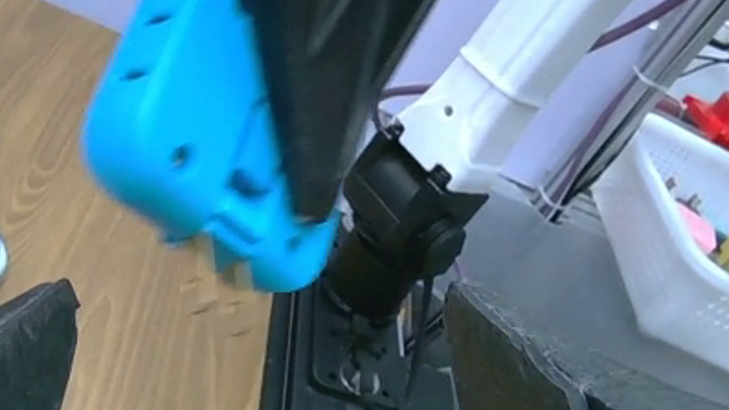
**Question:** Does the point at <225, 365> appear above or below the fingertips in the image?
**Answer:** below

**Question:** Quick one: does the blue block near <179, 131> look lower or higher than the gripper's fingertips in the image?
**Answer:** higher

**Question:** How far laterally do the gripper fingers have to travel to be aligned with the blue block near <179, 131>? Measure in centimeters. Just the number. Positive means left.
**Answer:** 1.4

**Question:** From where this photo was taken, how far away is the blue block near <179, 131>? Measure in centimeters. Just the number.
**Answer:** 12.9

